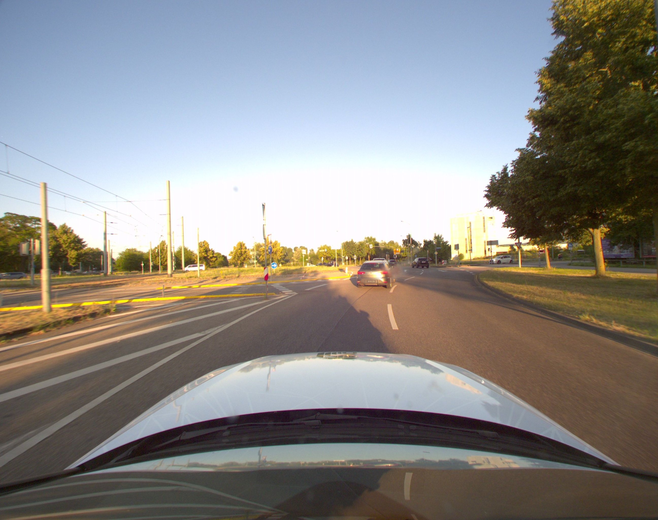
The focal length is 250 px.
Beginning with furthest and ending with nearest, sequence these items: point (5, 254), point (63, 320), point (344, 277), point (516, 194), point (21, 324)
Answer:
point (5, 254) → point (344, 277) → point (516, 194) → point (63, 320) → point (21, 324)

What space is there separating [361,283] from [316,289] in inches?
86.7

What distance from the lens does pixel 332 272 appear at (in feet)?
83.8

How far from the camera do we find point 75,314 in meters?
6.35

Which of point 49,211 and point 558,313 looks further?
point 49,211

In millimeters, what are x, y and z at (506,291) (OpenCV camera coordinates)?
(6927, 1295, 9886)

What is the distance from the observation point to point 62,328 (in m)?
5.54

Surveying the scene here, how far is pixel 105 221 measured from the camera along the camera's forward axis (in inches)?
1293

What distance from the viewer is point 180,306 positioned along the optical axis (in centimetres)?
814

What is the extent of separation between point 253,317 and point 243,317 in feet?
0.84

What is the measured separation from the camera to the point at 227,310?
728 centimetres

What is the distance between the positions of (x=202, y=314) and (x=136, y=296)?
589cm

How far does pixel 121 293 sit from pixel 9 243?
70716mm

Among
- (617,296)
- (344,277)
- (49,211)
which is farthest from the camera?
(344,277)

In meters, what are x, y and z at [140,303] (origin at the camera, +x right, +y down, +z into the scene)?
(-6.94, 1.59, 8.85)

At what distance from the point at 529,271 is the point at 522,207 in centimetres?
1441

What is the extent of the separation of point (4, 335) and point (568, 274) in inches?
1095

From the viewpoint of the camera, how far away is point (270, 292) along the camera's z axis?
423 inches

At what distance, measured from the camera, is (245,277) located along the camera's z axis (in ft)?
65.1

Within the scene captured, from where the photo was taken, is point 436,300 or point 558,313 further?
point 436,300

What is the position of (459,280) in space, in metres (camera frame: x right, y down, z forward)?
(8.15, 1.40, 15.89)

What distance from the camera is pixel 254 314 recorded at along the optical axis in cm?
675
